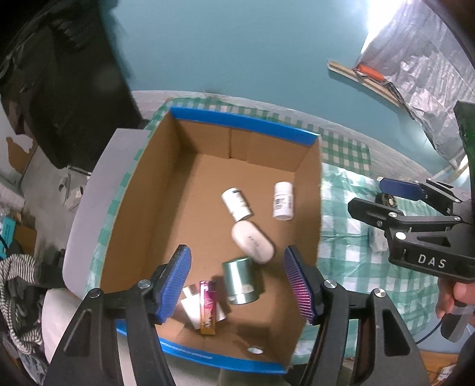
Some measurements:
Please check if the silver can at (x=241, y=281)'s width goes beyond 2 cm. yes
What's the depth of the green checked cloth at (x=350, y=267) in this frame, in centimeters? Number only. 26.6
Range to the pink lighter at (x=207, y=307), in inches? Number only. 8.2
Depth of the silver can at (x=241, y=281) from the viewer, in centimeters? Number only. 22.1
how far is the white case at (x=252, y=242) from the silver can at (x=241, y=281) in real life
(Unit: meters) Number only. 0.057
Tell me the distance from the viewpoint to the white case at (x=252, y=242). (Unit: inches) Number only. 9.9
